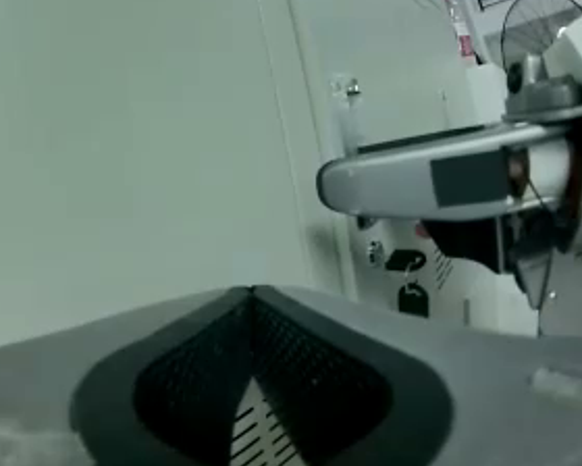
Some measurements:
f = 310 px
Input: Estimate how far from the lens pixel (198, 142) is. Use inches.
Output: The depth is 5.0 inches.
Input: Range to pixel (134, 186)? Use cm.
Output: Approximately 10.8 centimetres.
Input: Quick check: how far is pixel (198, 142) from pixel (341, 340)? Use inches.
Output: Straight line: 3.7 inches.
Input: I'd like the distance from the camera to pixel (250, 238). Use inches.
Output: Pixel (250, 238) sits about 6.0 inches away.
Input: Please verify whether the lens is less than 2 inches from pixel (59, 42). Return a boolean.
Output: false
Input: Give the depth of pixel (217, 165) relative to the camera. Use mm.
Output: I'd say 135 millimetres.
